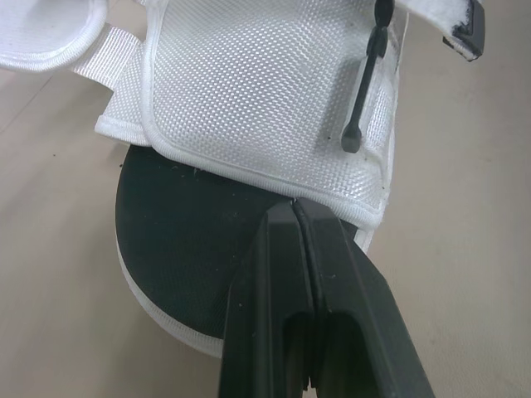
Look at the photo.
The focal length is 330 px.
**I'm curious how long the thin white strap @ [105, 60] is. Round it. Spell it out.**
Two centimetres.

